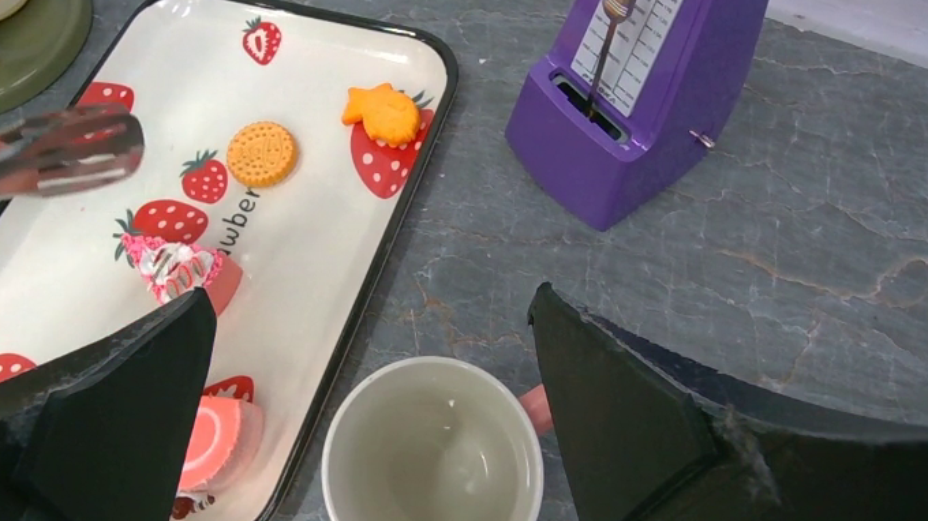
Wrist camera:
**Question:** If the round cookie were slid left in the camera's view with the gripper held still, would the two get closer?
A. yes
B. no
**Answer:** B.

**Question:** Looking through the wrist camera, on which side of the gripper would you not find the round cookie: right or left?
A. left
B. right
**Answer:** B.

**Question:** Which way should the strawberry-print tray at pixel column 321, row 233 slide to get farther from the centre of the photo, right or left?
A. left
B. right
**Answer:** A.

